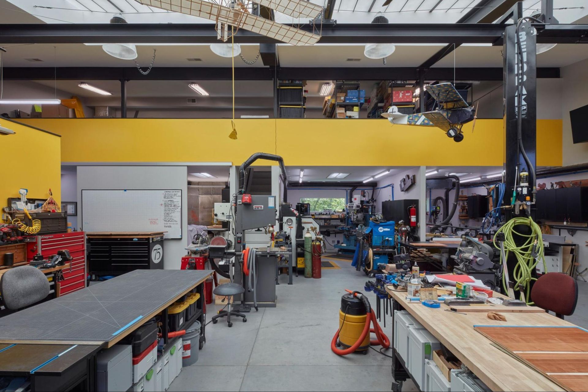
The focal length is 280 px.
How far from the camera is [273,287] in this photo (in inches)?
172

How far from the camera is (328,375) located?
2529mm

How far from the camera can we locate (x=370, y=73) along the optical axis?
6.70 m

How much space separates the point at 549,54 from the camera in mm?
5688

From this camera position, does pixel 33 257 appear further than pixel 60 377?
Yes

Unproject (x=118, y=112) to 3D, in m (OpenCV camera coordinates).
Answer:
(-5.97, -2.85, 9.59)

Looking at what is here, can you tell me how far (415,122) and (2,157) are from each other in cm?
618

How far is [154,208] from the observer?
5.92 meters

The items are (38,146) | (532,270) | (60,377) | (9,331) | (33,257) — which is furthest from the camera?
(38,146)

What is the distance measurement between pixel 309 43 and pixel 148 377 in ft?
10.4

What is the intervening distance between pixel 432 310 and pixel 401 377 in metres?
0.73

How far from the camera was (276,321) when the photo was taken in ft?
12.4

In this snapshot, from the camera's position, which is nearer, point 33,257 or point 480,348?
point 480,348

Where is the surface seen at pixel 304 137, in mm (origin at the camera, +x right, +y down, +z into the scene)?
(230, -1279, 6145)

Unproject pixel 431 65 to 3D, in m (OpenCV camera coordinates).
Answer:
(3.10, -2.96, 6.36)

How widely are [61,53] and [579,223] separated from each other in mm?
11078

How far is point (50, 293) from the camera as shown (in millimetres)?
3357

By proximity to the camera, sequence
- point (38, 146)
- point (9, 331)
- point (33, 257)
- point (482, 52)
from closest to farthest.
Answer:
1. point (9, 331)
2. point (33, 257)
3. point (38, 146)
4. point (482, 52)

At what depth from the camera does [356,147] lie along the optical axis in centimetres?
617

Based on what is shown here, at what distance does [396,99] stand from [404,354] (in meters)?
5.56

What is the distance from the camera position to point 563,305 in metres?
2.27

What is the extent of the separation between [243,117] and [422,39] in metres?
3.85
